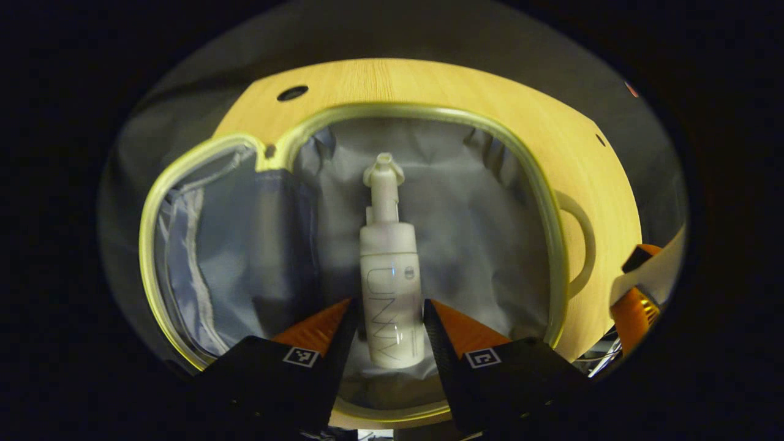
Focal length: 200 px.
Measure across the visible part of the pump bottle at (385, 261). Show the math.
True size ≈ 4.1 cm
Endpoints: (359, 264), (418, 259)
Size in pixels = √((418 − 359)² + (264 − 259)²) = 59 px
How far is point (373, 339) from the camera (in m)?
0.119
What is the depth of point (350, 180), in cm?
19.3
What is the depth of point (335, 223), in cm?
17.9
